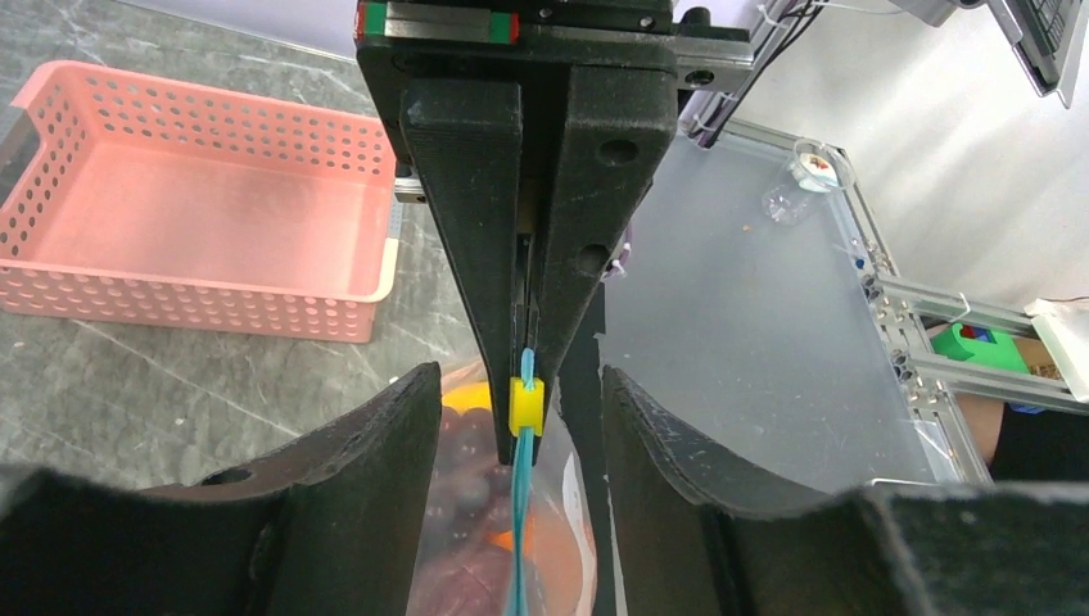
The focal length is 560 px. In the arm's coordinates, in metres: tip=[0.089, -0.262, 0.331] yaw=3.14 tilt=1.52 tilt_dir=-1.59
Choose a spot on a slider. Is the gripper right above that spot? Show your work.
Slider: pixel (524, 407)
Going straight down, the gripper lands at: (519, 377)
Offset right in the image: about 0.002 m
Offset up in the image: about -0.007 m
Image right, in the arm's axes = (cos(yaw), sin(yaw)) = (cos(3.14), sin(3.14)) = (-1.000, 0.002)
Image up, in the arm's axes = (-sin(yaw), cos(yaw)) = (-0.002, -1.000)
Move = offset right * image right + offset up * image up = 0.002 * (-1.000, 0.002) + (-0.007) * (-0.002, -1.000) = (-0.002, 0.007) m
New position = tip + move = (0.089, -0.262) + (-0.002, 0.007) = (0.087, -0.255) m
Length of the move = sqrt((-0.002)^2 + 0.007^2) = 0.007 m
Lined up (within 0.02 m)? 0.007 < 0.02, so yes
